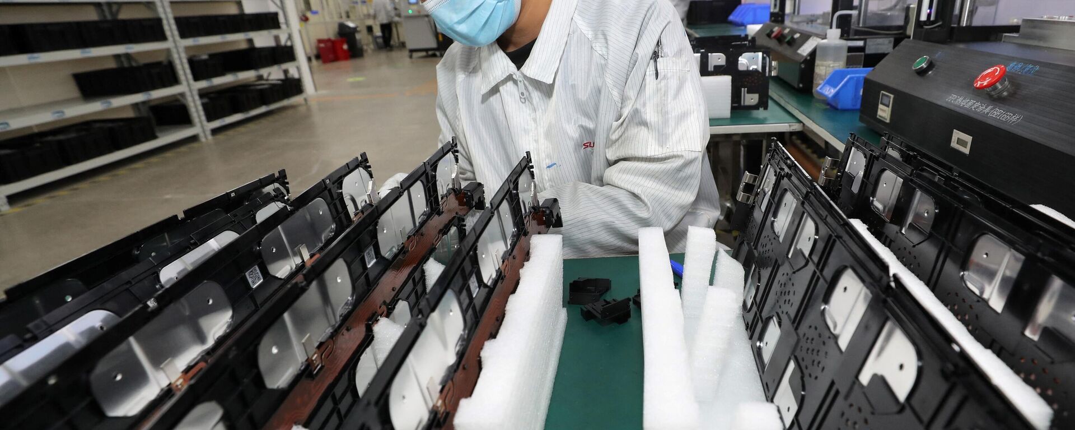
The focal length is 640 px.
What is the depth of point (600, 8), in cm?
129.6
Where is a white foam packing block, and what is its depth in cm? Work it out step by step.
Position in the image: (696, 276)
Opposite edges: (687, 344), (703, 227)
Apparent span = sqrt((703 - 687)^2 + (344 - 227)^2) = 118 px
True span ≈ 16.0 cm
Distance from the camera = focal length * true span / apparent span = 640 * 16.0 / 118 = 86.8 cm
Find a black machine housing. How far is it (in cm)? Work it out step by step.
Position in the image: (805, 44)
Opposite edges: (759, 45), (905, 38)
Apparent span = sqrt((905 - 759)^2 + (45 - 38)^2) = 146 px
True span ≈ 48.5 cm
Distance from the camera = focal length * true span / apparent span = 640 * 48.5 / 146 = 212.6 cm
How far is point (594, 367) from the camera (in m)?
0.817
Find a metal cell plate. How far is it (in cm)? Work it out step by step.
Position in the image: (160, 351)
Opposite edges: (98, 403), (226, 294)
Apparent span = sqrt((226 - 98)^2 + (403 - 294)^2) = 168 px
True span ≈ 16.9 cm
Distance from the camera = focal length * true span / apparent span = 640 * 16.9 / 168 = 64.4 cm
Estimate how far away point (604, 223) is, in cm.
118.5
